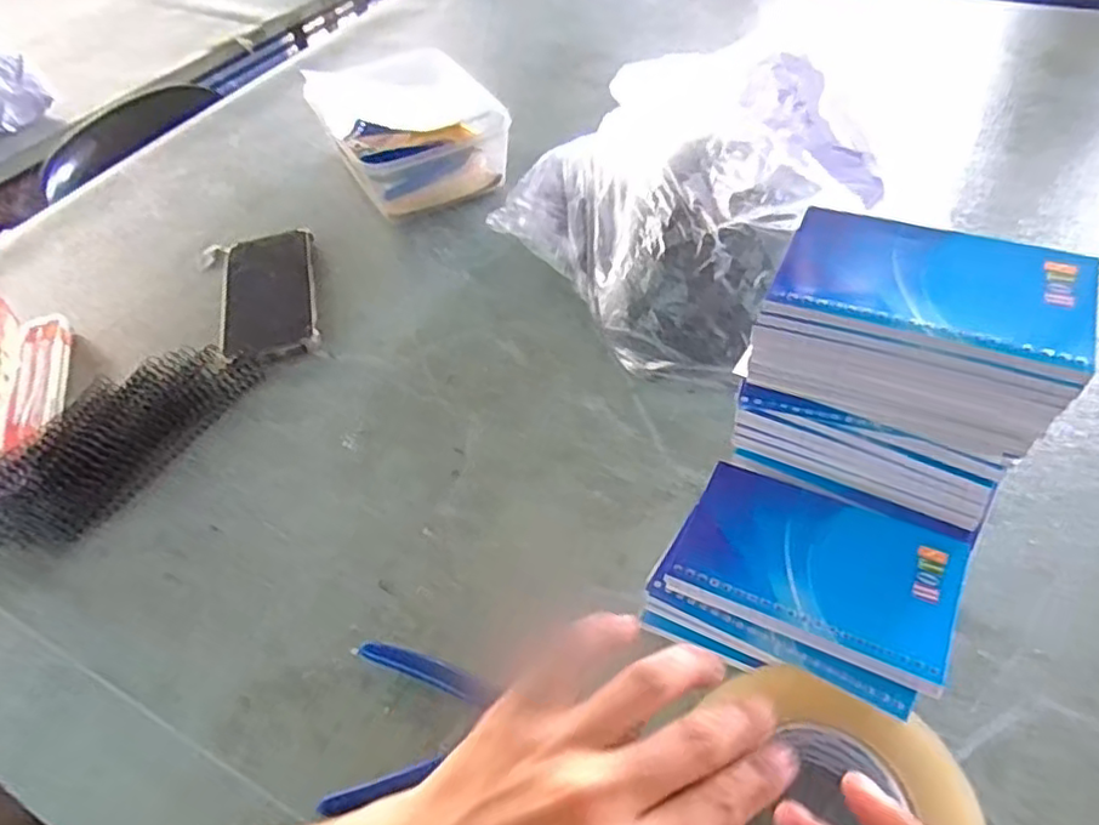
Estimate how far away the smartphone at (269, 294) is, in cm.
67.5
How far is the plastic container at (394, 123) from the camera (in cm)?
79.8
